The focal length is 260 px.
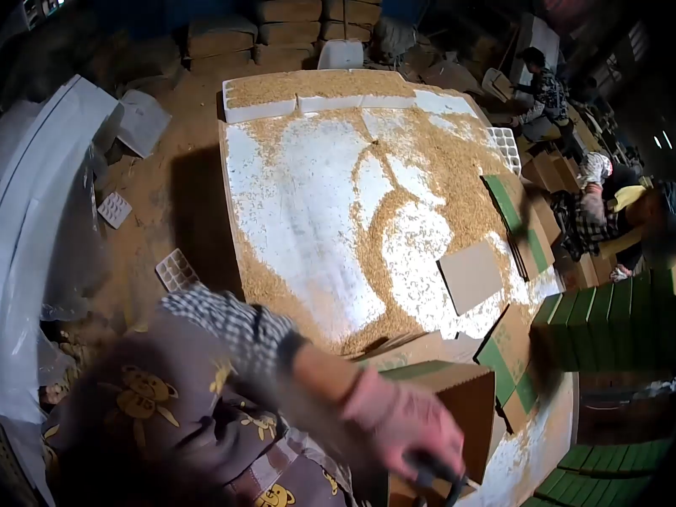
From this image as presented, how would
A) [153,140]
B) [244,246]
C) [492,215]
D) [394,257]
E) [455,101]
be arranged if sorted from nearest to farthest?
[244,246] < [394,257] < [492,215] < [455,101] < [153,140]

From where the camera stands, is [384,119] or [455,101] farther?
[455,101]

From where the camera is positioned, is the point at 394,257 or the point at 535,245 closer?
the point at 394,257

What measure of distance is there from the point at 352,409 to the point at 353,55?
2119 millimetres

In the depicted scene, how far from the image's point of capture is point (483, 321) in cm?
70.7

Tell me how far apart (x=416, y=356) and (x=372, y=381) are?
1.041ft

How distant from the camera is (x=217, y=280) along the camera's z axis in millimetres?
1142

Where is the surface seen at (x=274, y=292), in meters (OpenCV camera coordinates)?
(-0.149, 0.092, 0.592)

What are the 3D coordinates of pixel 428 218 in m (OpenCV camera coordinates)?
(0.282, -0.109, 0.770)

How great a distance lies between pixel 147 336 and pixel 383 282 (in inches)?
22.90

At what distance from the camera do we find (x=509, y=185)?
0.90 m

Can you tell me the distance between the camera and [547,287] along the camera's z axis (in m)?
0.82

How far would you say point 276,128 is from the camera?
0.75 m

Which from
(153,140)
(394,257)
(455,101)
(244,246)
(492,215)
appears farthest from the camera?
(153,140)

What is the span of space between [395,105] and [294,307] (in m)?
0.83

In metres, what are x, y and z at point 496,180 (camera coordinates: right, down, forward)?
(0.646, -0.292, 0.879)

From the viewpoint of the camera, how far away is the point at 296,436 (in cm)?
22.0

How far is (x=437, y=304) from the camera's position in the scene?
690mm

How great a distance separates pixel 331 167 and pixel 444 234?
15.97 inches

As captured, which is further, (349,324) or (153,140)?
(153,140)

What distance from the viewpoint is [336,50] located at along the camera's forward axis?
4.794 ft

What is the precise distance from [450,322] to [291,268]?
0.47 meters

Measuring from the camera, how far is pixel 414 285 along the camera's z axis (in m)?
0.69
